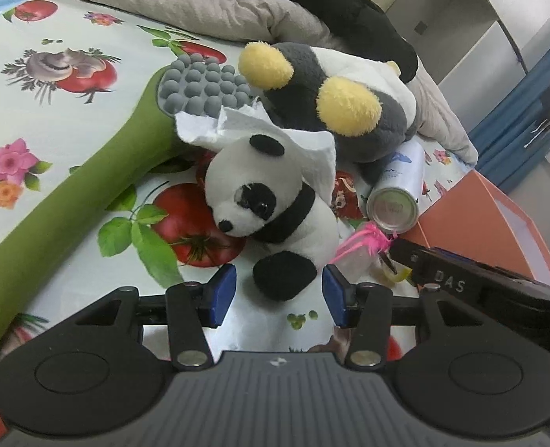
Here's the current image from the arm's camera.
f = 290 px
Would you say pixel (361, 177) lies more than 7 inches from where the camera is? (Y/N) Y
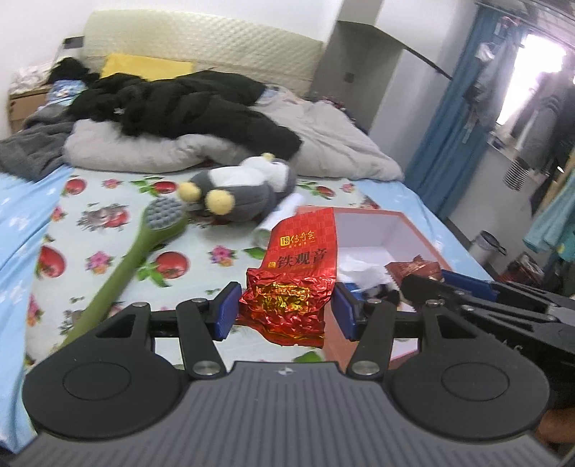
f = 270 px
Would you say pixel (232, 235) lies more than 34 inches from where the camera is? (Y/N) N
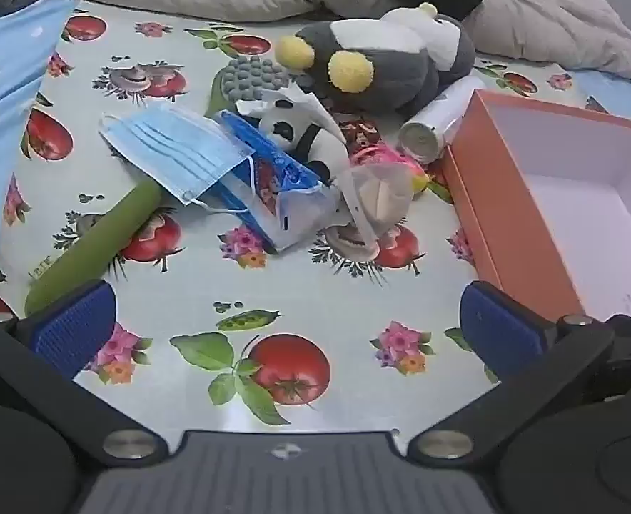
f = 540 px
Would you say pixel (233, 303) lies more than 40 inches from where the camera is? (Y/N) N
